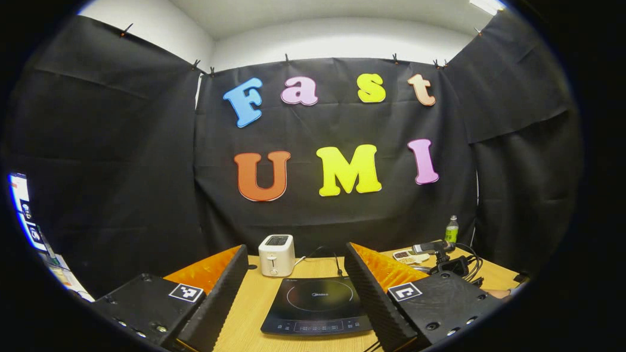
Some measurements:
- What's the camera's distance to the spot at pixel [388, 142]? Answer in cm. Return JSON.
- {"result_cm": 103.6}
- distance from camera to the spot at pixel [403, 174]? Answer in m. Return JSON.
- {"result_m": 0.997}
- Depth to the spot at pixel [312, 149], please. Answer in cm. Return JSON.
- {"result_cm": 103.8}
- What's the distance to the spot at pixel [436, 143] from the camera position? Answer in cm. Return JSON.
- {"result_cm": 99.5}
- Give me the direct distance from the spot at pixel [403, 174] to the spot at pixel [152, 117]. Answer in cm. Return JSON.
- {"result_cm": 142.3}
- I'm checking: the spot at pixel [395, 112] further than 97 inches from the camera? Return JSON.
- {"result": false}
